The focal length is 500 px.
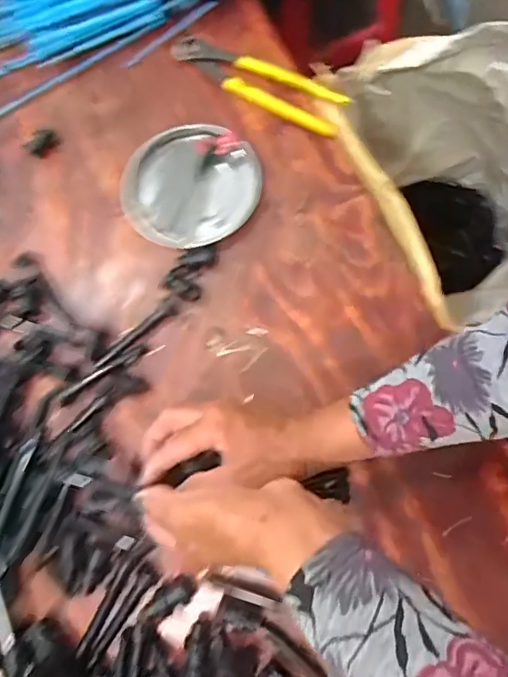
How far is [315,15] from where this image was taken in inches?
51.15

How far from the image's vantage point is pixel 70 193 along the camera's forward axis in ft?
1.793

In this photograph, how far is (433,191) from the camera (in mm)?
981

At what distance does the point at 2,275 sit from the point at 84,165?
0.142 meters

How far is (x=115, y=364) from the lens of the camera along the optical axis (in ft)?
1.688

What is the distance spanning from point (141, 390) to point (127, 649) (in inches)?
8.28

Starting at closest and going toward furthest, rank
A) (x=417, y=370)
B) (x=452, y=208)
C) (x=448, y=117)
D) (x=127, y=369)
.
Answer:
(x=417, y=370) → (x=127, y=369) → (x=448, y=117) → (x=452, y=208)

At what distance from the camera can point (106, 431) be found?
1.657 ft

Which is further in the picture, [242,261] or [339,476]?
[242,261]

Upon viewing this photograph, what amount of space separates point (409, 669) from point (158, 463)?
8.64 inches

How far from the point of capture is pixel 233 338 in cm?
50.7

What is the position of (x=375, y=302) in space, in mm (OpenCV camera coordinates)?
(124, -38, 496)

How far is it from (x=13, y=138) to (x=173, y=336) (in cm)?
28.7

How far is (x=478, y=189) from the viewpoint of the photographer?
0.991 m

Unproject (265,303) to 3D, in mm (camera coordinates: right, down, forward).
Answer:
(13, -38, 507)

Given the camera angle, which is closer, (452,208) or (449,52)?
(449,52)

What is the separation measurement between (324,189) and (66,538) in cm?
40.5

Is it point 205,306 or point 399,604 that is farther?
point 205,306

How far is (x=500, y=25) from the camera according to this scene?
0.507 m

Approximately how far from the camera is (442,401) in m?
0.333

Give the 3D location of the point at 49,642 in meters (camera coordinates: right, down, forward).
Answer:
(-0.166, 0.247, 0.486)

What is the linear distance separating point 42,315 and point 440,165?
70.6cm

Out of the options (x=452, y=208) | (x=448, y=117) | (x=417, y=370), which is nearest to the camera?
(x=417, y=370)
